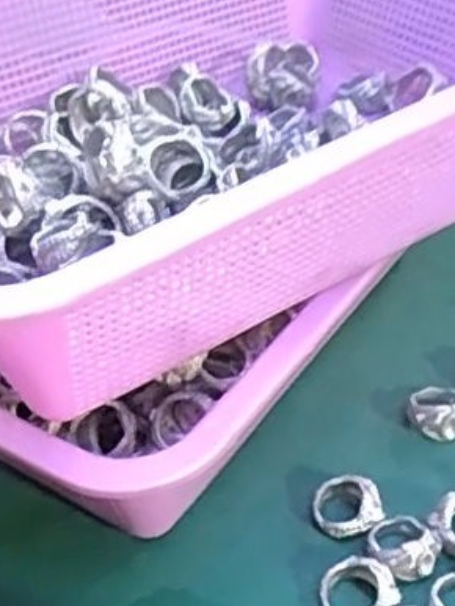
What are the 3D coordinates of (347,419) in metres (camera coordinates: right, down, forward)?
(0.054, 0.054, 0.397)

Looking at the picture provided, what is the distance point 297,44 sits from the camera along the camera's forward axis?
483 mm

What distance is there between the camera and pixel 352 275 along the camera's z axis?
342 mm

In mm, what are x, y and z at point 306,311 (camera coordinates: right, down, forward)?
(30, 4, 333)

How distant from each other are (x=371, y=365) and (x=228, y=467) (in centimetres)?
9.2

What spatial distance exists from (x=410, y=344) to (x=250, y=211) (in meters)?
0.213

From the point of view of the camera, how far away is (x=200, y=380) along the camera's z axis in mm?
335

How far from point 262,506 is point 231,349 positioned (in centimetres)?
6.9

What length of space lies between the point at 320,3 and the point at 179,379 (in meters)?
0.254

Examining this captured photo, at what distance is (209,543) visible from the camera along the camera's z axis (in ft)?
1.148

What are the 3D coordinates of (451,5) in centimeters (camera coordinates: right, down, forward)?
(10.3, -13.6, 42.5)

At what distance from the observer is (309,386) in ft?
1.352

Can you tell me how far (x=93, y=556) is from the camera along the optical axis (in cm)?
34.3

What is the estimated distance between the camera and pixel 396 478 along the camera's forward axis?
376mm

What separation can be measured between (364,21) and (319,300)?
200mm

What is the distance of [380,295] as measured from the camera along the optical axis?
0.462 meters

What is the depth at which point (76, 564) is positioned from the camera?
1.115 feet
